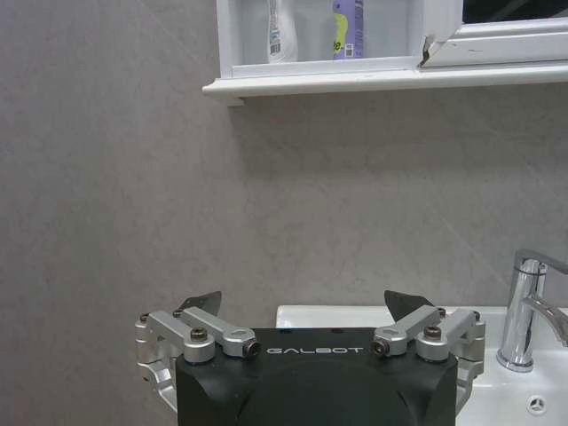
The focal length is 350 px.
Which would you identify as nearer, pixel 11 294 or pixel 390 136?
pixel 390 136

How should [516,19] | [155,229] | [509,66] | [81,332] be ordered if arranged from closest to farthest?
[509,66] → [516,19] → [155,229] → [81,332]

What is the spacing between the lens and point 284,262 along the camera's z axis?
0.65 metres

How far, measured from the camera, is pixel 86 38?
0.61 metres

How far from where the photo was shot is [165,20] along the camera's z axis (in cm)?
59.2

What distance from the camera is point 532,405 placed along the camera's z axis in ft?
1.69

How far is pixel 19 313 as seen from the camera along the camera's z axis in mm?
732

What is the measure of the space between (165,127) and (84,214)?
23.9 centimetres

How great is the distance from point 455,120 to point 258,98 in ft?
1.08

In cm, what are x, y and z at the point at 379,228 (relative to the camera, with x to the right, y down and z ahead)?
(16.6, 1.9, 61.7)

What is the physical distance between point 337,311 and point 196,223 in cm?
30.6

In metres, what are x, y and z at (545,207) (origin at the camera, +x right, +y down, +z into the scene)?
(0.437, -0.018, 0.581)

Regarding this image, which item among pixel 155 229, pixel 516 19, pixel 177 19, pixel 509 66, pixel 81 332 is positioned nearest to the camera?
pixel 509 66

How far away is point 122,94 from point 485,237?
0.69 m

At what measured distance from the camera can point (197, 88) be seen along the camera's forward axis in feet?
1.99

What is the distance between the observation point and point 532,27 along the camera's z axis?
0.43 metres

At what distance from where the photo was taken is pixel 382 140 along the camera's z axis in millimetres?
589

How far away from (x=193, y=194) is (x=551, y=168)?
613mm

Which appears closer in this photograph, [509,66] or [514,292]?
[509,66]

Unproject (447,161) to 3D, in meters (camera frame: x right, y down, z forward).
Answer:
(0.272, -0.096, 0.584)

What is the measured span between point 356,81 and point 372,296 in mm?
380

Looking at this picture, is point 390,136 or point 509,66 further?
point 390,136

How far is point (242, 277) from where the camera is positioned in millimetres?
662
